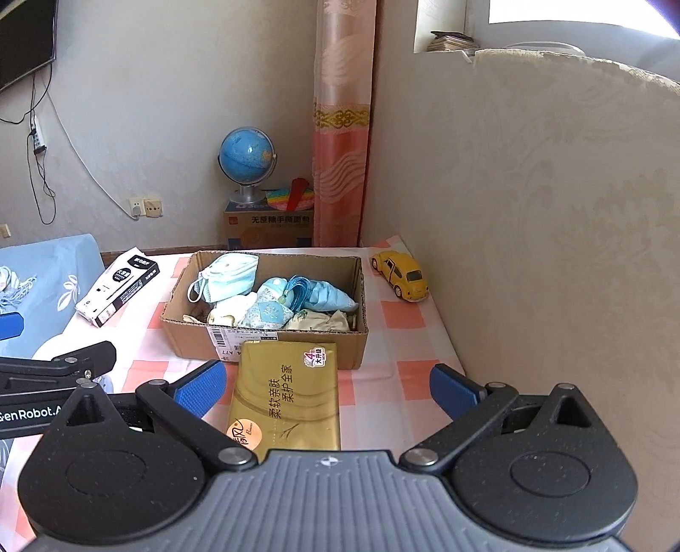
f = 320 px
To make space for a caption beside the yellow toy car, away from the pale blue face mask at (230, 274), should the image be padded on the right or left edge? right
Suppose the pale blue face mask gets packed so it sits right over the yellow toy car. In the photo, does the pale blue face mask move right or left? right
